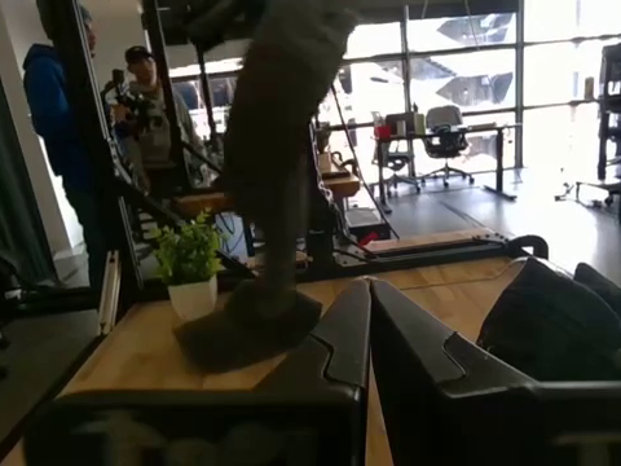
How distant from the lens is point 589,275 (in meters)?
0.325

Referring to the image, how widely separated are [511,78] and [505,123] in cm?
44.3

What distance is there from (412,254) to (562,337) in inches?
20.68

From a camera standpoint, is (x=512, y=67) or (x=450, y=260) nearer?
(x=450, y=260)

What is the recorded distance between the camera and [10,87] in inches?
108.62

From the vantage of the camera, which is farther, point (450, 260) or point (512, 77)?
point (512, 77)

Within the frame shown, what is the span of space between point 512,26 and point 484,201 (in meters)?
1.725

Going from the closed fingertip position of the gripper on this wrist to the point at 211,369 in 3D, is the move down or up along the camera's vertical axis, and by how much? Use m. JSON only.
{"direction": "down", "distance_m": 0.159}

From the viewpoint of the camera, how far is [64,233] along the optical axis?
337.8 cm

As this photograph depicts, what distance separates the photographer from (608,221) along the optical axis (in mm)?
3156

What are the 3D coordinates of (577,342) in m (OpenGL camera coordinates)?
(0.185, -0.076, -0.277)

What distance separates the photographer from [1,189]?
272.8cm

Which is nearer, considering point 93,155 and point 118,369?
point 118,369

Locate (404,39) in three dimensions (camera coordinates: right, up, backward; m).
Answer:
(0.932, 1.913, -4.081)

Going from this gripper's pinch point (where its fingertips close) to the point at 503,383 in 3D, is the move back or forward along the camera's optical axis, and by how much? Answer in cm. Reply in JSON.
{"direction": "back", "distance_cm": 5.2}

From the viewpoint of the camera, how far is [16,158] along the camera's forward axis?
9.346 feet

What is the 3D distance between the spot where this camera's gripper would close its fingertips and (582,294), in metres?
0.253

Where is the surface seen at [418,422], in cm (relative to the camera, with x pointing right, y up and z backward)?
(1.8, -3.1, -6.8)

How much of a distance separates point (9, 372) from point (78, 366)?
196.6cm

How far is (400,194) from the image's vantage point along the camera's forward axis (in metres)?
4.359

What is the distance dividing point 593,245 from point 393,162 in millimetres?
1883

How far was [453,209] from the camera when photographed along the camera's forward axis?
391.2 centimetres

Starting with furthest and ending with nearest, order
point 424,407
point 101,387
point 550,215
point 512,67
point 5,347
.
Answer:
point 512,67 > point 550,215 > point 5,347 > point 101,387 > point 424,407

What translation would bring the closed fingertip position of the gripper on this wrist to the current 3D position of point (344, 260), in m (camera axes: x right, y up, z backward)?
(0.050, -0.035, -0.705)

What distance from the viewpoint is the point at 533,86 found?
402.2 cm

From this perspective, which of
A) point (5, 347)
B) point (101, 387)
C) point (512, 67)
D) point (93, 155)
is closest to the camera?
point (101, 387)

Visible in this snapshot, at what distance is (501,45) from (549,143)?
1095 millimetres
